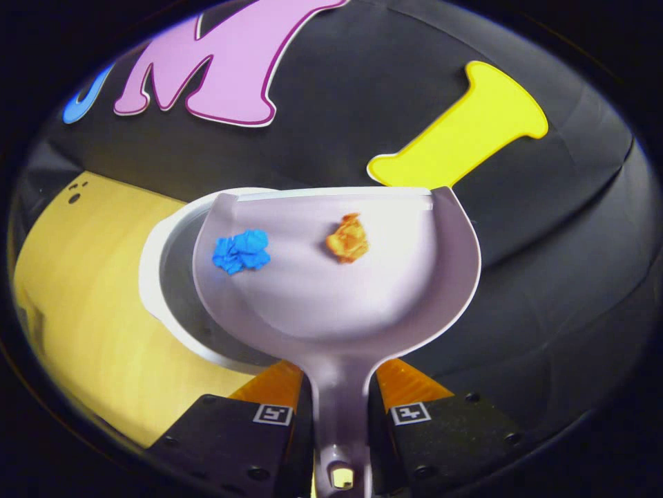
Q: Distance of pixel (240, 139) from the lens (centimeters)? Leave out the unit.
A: 31.3
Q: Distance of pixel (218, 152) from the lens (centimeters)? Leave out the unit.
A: 33.9
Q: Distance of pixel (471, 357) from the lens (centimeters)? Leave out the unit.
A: 54.3
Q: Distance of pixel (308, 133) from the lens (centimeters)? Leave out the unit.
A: 29.8
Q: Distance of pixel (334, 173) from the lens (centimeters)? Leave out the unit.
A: 36.1
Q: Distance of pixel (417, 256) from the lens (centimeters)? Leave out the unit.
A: 17.8
